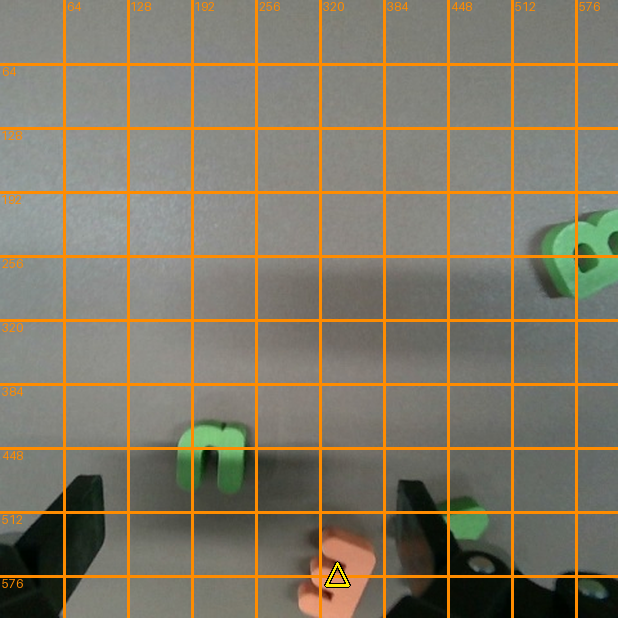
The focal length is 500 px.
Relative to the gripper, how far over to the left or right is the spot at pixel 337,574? 1.2 inches to the right
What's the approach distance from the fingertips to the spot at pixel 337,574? 0.5 inches
